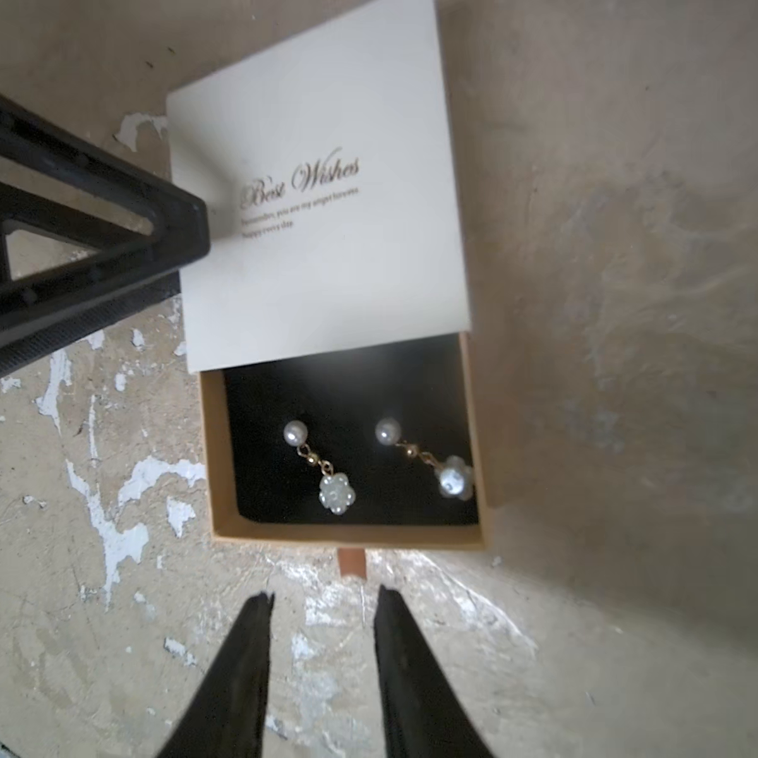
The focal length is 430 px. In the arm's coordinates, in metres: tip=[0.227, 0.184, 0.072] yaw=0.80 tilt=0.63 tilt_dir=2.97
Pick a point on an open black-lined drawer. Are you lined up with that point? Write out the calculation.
Open black-lined drawer: at (345, 535)
Going straight down, the gripper lands at: (389, 534)
Gap right in the picture: about -0.006 m
Gap up in the picture: about 0.006 m
Picture right, in the arm's axes = (cos(yaw), sin(yaw)) = (cos(0.80), sin(0.80)) = (0.697, 0.717)
Picture up, in the arm's axes = (-sin(yaw), cos(yaw)) = (-0.717, 0.697)
Move = gap right * picture right + gap up * picture up = -0.006 * (0.697, 0.717) + 0.006 * (-0.717, 0.697) = (-0.008, 0.000) m
New position = tip + move = (0.227, 0.184) + (-0.008, 0.000) = (0.219, 0.184) m
Distance to move = sqrt((-0.008)^2 + 0.000^2) = 0.008 m
Lined up (within 0.02 m)? 0.008 < 0.02, so yes
